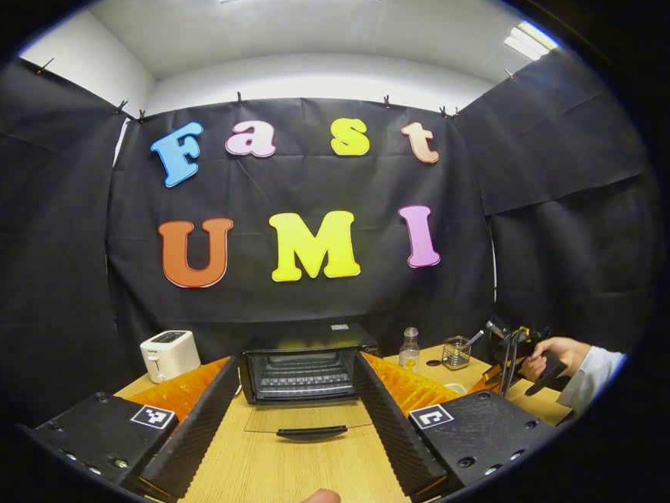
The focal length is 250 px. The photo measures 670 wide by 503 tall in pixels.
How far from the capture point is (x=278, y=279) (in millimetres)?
959

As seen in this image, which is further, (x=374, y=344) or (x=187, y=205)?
(x=187, y=205)

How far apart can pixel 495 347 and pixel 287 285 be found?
1225mm

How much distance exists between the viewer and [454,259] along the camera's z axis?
110.6cm

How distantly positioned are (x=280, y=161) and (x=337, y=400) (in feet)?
3.47

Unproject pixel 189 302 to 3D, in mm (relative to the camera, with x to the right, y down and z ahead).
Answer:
(-585, 240, 845)

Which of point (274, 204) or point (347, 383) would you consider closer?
point (347, 383)

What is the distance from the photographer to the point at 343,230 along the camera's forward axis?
3.448 ft

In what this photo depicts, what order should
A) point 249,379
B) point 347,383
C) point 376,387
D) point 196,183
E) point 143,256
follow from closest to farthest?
point 376,387
point 249,379
point 347,383
point 143,256
point 196,183

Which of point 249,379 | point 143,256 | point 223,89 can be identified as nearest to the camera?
point 249,379

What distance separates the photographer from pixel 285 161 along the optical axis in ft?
3.35

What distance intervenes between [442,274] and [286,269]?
72.3 cm

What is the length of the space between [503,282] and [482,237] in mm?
294

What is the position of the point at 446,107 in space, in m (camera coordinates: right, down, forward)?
(0.808, -1.094, 1.268)

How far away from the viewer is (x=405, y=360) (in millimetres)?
635

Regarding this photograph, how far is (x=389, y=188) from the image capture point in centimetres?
110.8

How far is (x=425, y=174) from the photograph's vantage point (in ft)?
3.80

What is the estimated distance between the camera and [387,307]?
1.02 meters

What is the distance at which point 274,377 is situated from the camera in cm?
60.7

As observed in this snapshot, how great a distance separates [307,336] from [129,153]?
126.4 cm

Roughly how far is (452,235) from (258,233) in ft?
3.00

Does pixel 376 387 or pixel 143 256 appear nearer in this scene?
pixel 376 387

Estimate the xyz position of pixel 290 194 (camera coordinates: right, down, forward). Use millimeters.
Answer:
(-188, -278, 1016)
